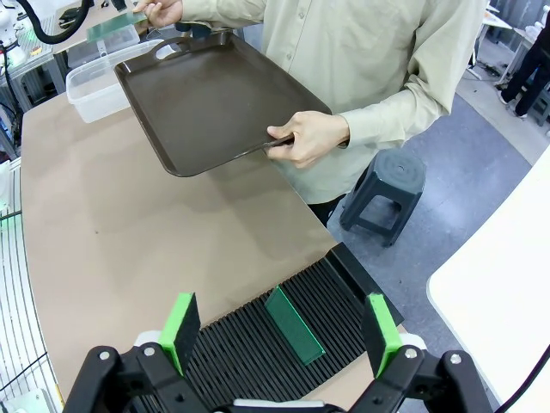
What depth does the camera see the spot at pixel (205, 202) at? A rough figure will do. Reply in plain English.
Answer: I'd estimate 62 cm.
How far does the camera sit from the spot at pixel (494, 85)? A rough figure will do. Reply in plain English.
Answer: That's 285 cm.
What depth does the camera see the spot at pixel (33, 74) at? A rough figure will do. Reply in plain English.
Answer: It's roughly 162 cm from the lens.
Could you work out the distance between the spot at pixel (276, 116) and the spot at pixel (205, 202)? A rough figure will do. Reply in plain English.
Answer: About 23 cm.
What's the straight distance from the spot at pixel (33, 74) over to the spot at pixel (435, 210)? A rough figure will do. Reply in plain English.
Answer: Somewhere around 300 cm.
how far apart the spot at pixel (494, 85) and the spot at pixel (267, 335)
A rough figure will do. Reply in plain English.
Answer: Approximately 402 cm.
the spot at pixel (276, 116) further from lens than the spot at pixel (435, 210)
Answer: No
